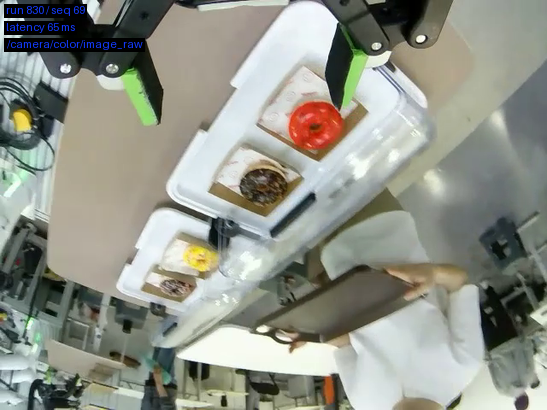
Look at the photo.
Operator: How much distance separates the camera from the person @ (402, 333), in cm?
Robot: 67.6 cm
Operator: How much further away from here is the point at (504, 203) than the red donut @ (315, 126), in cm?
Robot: 158.0 cm
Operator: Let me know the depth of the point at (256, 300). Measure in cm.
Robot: 269.9 cm
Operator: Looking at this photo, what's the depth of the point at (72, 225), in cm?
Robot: 69.5 cm
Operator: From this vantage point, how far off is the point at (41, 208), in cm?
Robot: 83.9 cm
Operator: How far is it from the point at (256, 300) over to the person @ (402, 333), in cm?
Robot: 215.4 cm
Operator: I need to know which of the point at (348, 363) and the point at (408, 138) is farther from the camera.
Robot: the point at (348, 363)
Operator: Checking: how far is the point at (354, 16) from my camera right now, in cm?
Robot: 7.9 cm
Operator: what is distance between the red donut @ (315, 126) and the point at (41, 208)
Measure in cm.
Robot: 93.1 cm
